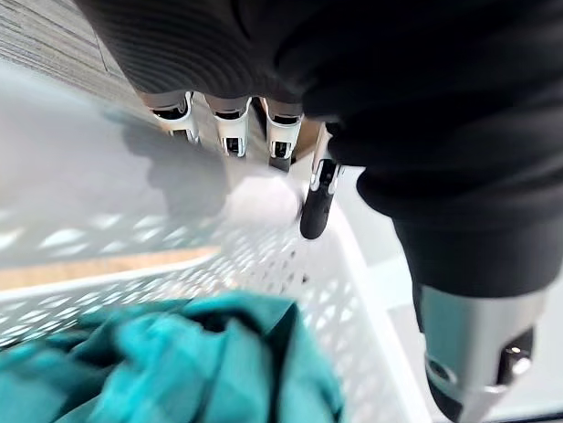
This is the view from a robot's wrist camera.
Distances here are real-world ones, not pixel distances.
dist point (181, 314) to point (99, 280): 0.043 metres
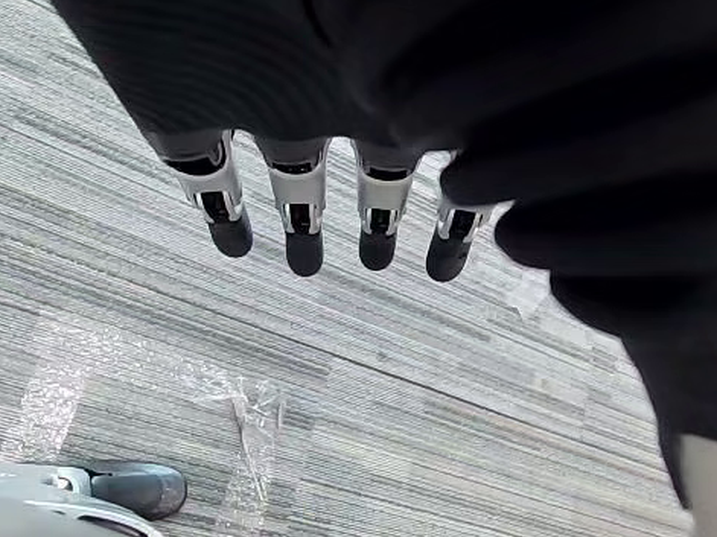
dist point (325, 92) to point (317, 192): 0.076 metres
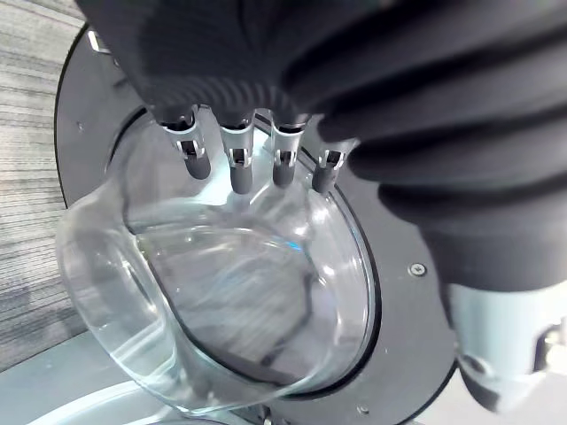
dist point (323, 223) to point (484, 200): 0.149 metres
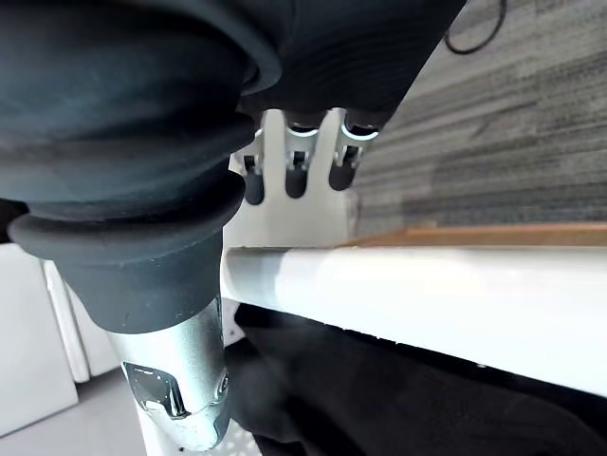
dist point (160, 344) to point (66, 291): 0.341 metres
